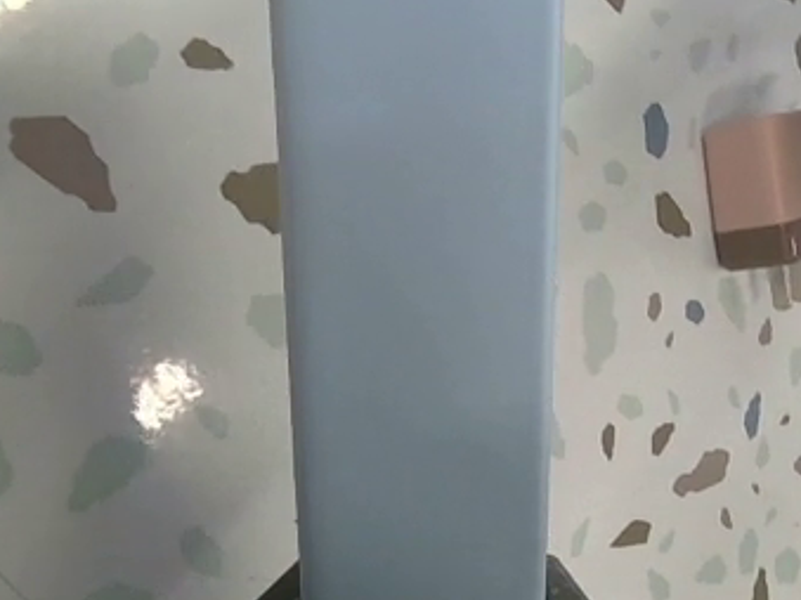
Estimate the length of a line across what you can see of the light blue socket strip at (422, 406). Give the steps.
True size: about 2.5 cm
Endpoints: (294, 406), (549, 406)
Apparent size = 549 - 294 = 255 px
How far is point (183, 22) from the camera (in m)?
0.174
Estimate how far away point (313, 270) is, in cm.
8.5
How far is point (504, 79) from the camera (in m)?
0.082
